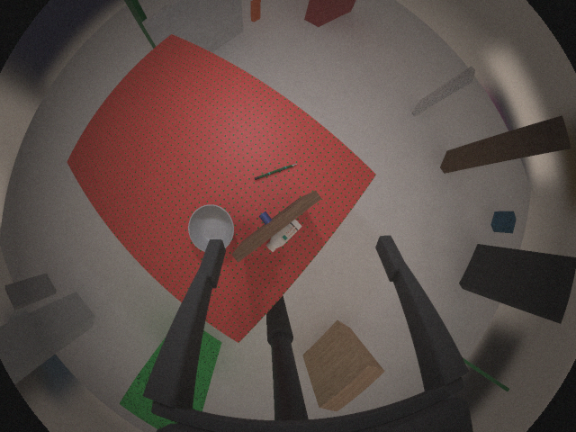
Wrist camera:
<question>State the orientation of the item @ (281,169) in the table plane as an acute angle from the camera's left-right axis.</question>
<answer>21 degrees.</answer>
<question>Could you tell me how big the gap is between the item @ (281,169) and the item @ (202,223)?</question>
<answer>0.130 meters.</answer>
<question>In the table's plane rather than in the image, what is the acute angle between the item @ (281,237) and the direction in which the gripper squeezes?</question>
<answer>44 degrees.</answer>
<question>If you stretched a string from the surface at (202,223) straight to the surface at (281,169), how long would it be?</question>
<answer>0.291 meters.</answer>
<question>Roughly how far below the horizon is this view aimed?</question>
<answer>83 degrees.</answer>
